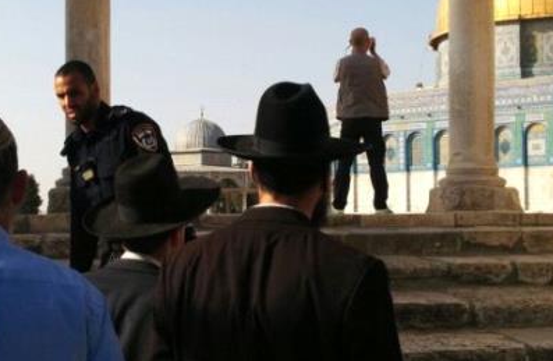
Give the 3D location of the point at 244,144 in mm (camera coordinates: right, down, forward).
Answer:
(-77, -86, 2403)

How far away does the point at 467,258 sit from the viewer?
698 cm

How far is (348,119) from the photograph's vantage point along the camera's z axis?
9765mm

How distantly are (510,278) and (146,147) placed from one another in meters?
3.02

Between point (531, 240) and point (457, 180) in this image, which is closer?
point (531, 240)

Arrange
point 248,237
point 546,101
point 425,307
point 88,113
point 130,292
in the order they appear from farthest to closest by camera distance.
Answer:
point 546,101, point 425,307, point 88,113, point 130,292, point 248,237

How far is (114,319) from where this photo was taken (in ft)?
8.16

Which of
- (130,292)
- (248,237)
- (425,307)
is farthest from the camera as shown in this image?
(425,307)

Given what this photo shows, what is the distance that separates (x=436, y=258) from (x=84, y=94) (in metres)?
3.24

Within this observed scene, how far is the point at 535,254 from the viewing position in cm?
746

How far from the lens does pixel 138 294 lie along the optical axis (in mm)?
2503

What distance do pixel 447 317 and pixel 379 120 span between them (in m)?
4.47

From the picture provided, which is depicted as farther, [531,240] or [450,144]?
[450,144]

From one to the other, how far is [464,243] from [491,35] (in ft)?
15.1

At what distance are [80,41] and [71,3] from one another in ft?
1.45

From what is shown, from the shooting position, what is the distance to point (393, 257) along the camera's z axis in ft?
22.5

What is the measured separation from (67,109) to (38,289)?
3.05 meters

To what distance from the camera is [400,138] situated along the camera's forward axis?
129ft

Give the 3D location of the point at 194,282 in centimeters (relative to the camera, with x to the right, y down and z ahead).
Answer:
(-17, 21, 211)

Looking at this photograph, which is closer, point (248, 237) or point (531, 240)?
point (248, 237)

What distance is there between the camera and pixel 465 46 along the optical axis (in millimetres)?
11374

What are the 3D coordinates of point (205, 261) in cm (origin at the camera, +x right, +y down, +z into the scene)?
(-15, 17, 212)

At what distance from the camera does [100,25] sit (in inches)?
439
